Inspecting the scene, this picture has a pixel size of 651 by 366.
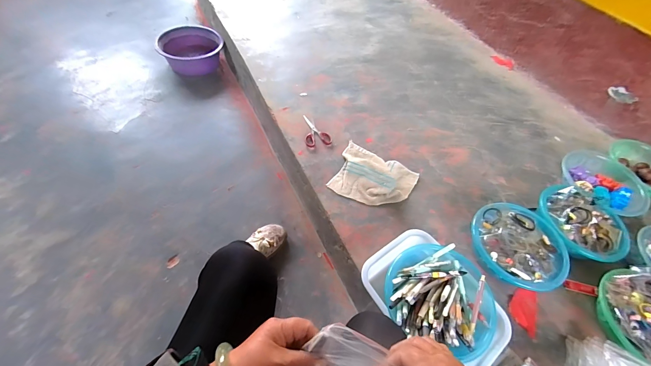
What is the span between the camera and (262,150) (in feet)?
3.621

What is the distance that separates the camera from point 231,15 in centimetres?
135.8

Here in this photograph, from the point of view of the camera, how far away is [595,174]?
3.103 ft

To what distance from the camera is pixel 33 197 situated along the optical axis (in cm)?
88.5

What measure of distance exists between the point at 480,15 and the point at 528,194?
1082 millimetres

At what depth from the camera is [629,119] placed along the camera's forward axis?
3.559 feet

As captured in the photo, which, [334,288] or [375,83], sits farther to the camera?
[375,83]

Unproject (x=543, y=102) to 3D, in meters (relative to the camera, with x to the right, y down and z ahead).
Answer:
(0.907, -0.334, 1.195)

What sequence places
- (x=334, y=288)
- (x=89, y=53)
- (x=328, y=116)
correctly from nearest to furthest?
(x=334, y=288) < (x=328, y=116) < (x=89, y=53)

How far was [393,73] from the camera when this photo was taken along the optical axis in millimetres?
1222

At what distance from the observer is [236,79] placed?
132.3 cm

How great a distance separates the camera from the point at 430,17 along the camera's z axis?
1615mm

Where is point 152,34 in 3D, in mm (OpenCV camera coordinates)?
(-875, -755, 1459)

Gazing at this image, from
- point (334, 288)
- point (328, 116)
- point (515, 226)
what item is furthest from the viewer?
point (328, 116)

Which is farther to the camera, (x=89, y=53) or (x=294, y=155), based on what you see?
(x=89, y=53)

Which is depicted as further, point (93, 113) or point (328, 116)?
point (93, 113)

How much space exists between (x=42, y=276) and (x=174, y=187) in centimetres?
39.8

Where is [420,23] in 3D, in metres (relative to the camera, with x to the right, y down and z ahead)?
(0.517, -0.871, 1.568)

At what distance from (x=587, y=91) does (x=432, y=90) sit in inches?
24.96

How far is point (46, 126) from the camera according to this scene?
1.097 metres

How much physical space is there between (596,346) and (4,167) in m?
1.712

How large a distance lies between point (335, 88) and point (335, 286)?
72.0 cm

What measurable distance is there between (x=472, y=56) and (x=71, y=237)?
5.659ft
